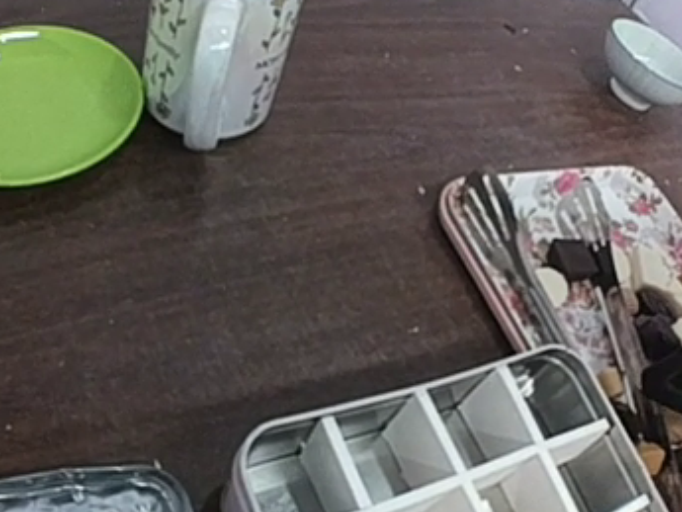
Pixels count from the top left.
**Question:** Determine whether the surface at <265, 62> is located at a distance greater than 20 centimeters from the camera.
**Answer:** Yes.

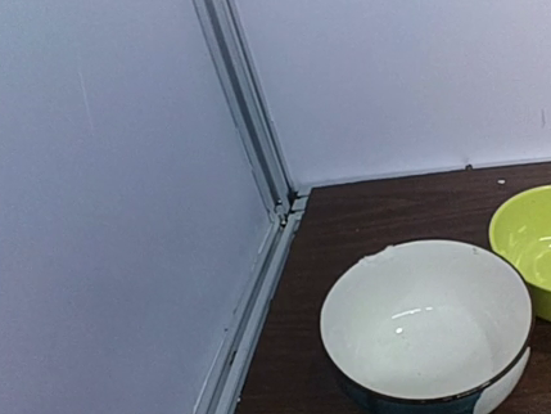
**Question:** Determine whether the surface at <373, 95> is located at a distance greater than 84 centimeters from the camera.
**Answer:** No.

